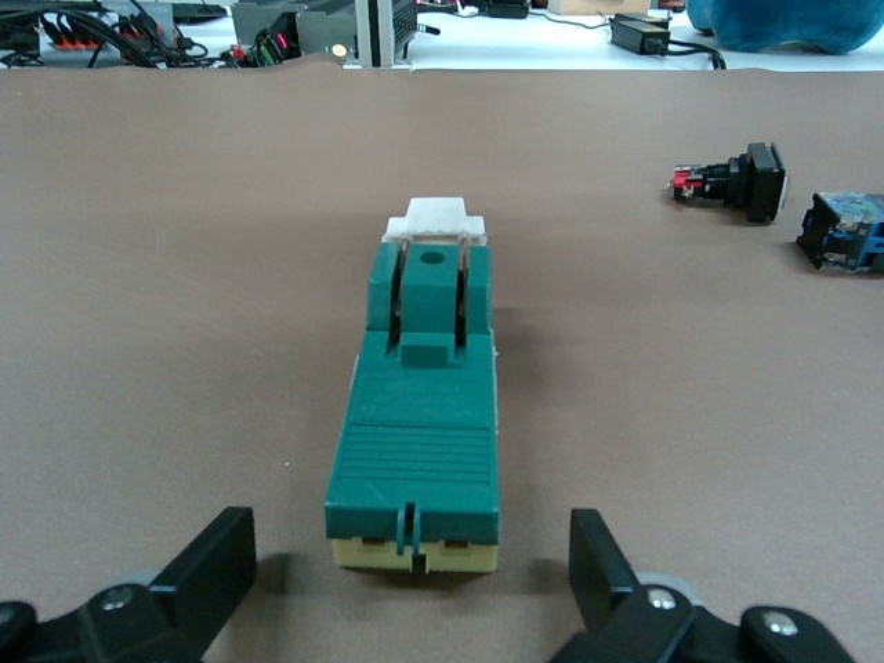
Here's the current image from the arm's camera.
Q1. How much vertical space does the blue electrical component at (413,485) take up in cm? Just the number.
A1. 5.0

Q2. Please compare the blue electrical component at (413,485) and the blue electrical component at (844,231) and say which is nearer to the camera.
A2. blue electrical component at (413,485)

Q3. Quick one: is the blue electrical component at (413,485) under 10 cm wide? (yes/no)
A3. yes

